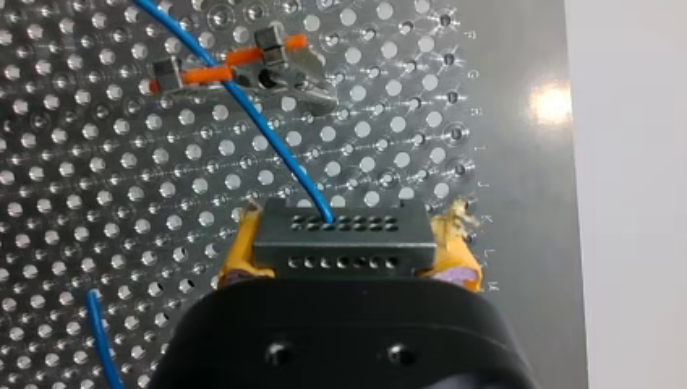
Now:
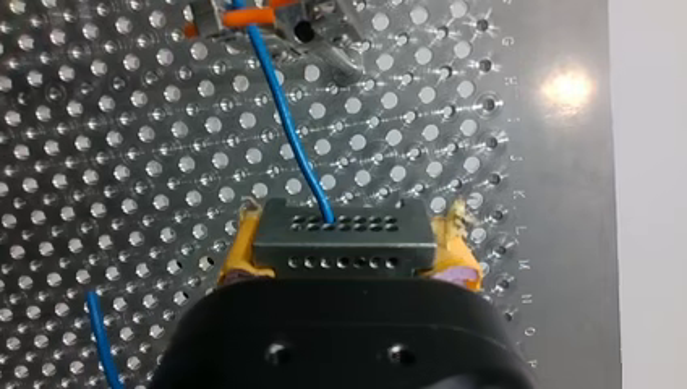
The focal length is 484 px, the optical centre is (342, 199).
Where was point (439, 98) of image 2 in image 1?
[410, 127]
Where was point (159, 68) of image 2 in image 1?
[141, 98]
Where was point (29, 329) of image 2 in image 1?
[14, 350]
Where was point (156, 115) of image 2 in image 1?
[138, 143]
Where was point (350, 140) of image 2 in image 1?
[325, 166]
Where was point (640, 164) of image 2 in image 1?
[602, 190]
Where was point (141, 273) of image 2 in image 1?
[123, 295]
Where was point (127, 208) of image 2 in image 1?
[109, 232]
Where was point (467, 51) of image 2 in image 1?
[435, 83]
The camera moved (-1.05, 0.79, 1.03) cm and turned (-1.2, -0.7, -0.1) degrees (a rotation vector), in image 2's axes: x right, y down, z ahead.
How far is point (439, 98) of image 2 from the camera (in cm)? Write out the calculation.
Match in image 1: (410, 127)
Lens distortion: small
Without the rotation = (410, 127) rotated by (1.2, 0.7, 0.1) degrees = (416, 117)
Shift in x = 416 - 439 = -23 px
Pixels from centre = 416 - 342 = 74 px
Depth = (focal length · move right - pixels from centre · move ahead) / shift = (484 · (-1.05) - 74 · 1.03) / (-23) = (-508.2 - 76.22) / (-23) = -584.42 / (-23) = 25.4 cm
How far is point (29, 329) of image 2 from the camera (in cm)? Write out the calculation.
Match in image 1: (14, 350)
Lens distortion: small
Without the rotation = (14, 350) rotated by (1.2, 0.7, 0.1) degrees = (24, 337)
Shift in y = 337 - 329 = 8 px, too small to triangulate
Depth by eye ≈ 31.4 cm
